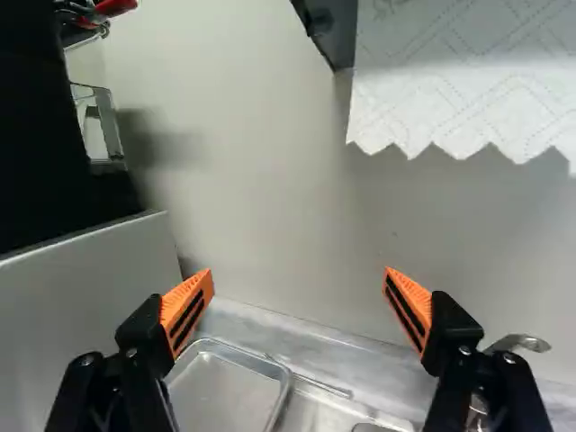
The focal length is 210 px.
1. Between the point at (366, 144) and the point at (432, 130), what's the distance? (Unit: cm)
The distance is about 3.2 cm.
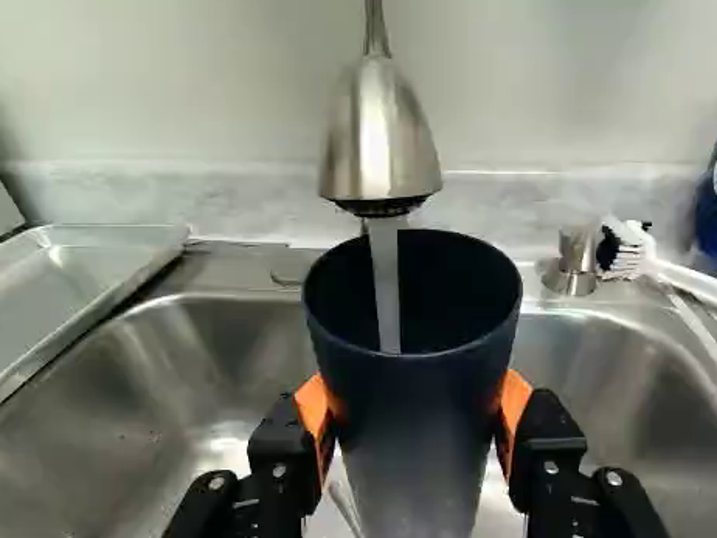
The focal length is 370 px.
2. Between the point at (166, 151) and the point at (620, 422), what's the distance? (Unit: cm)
The distance is about 61.3 cm.
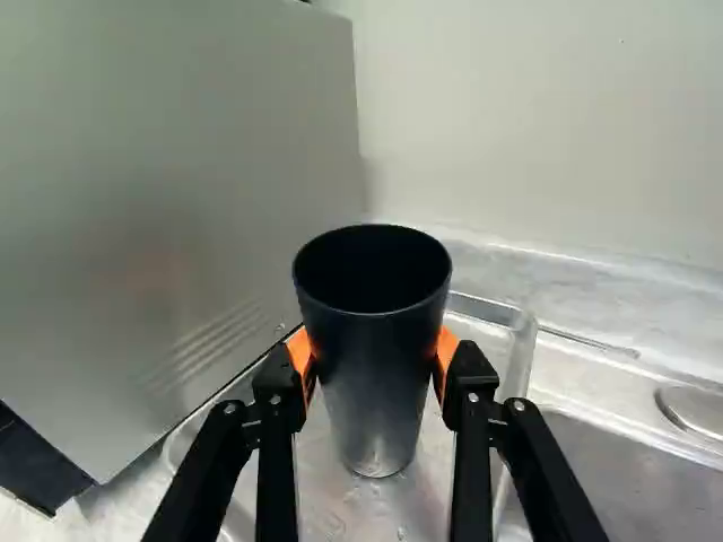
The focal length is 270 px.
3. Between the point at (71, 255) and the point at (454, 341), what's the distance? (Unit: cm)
The distance is about 21.2 cm.
